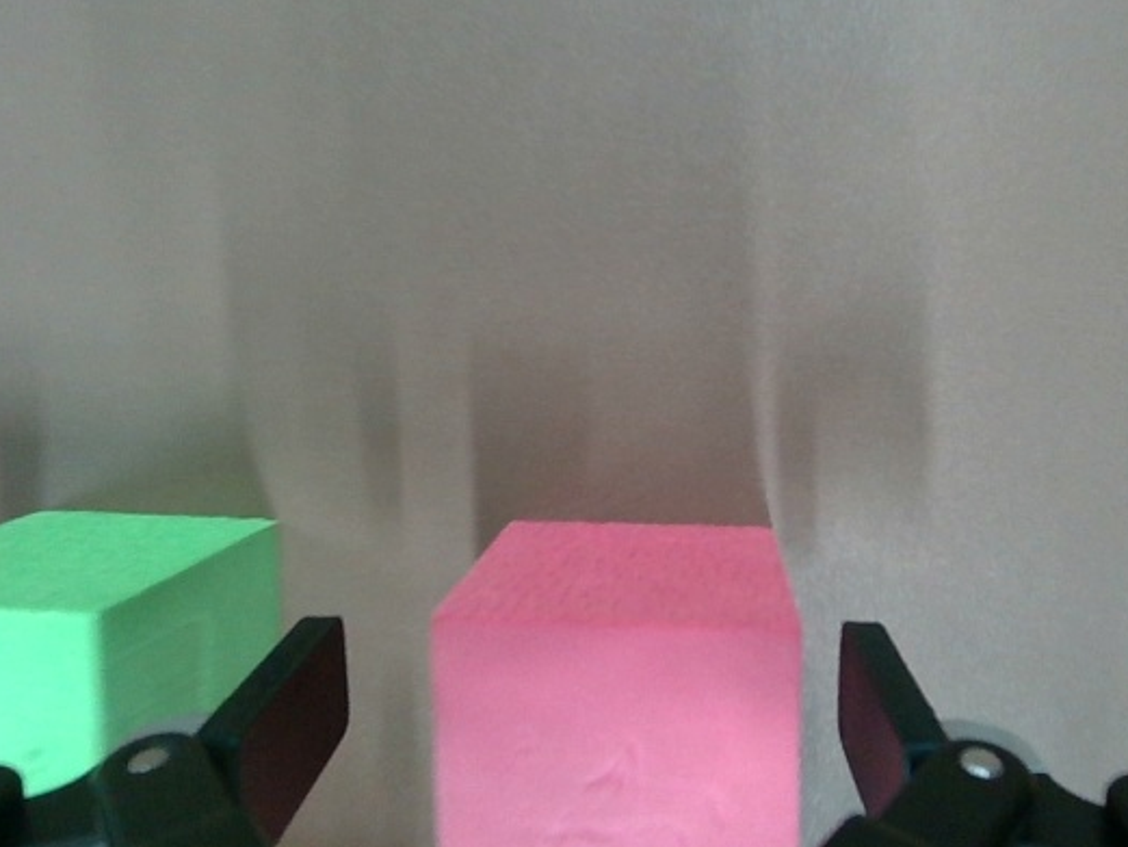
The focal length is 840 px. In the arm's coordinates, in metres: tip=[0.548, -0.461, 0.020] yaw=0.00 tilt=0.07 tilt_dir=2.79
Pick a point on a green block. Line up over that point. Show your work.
Green block: at (105, 635)
Where the gripper would land: (592, 668)
Offset right in the picture ~ -0.080 m
Offset up in the picture ~ 0.017 m
Picture right, in the arm's axes = (cos(yaw), sin(yaw)) = (cos(0.00), sin(0.00)) = (1.000, 0.000)
Picture up, in the arm's axes = (-sin(yaw), cos(yaw)) = (0.000, 1.000)
Move = offset right * picture right + offset up * picture up = -0.080 * (1.000, 0.000) + 0.017 * (0.000, 1.000) = (-0.080, 0.017) m
New position = tip + move = (0.548, -0.461) + (-0.080, 0.017) = (0.468, -0.444) m
Length of the move = sqrt((-0.080)**2 + 0.017**2) = 0.082 m
Lined up already (within 0.02 m)? 0.082 >= 0.02, so no
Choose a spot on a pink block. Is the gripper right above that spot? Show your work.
Pink block: at (611, 692)
Where the gripper would land: (592, 668)
Offset right in the picture ~ 0.008 m
Offset up in the picture ~ 0.014 m (as if seen from straight overhead; perspective puts the point's pixel below the landing spot)
Picture right, in the arm's axes = (cos(yaw), sin(yaw)) = (cos(0.00), sin(0.00)) = (1.000, 0.000)
Picture up, in the arm's axes = (-sin(yaw), cos(yaw)) = (0.000, 1.000)
Move = offset right * picture right + offset up * picture up = 0.008 * (1.000, 0.000) + 0.014 * (0.000, 1.000) = (0.008, 0.014) m
New position = tip + move = (0.548, -0.461) + (0.008, 0.014) = (0.556, -0.447) m
Length of the move = sqrt(0.008**2 + 0.014**2) = 0.016 m
Lined up (within 0.02 m)? 0.016 < 0.02, so yes
